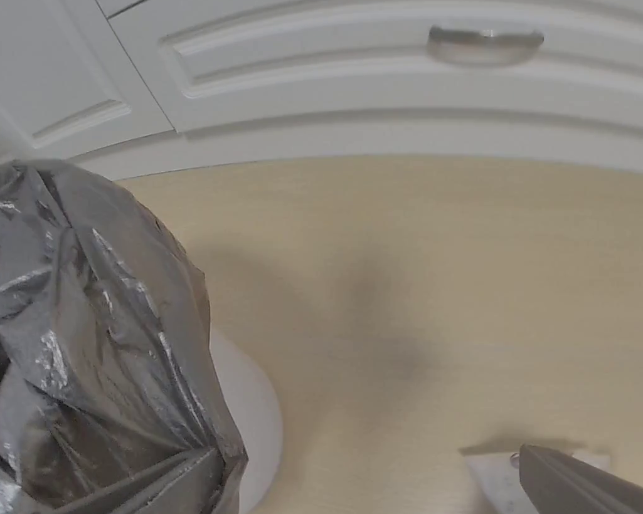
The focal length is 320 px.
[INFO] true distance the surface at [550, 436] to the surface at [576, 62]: 36 centimeters
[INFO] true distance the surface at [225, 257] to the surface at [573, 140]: 46 centimeters
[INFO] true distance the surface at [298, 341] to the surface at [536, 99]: 36 centimeters
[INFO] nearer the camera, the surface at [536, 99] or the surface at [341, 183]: the surface at [536, 99]
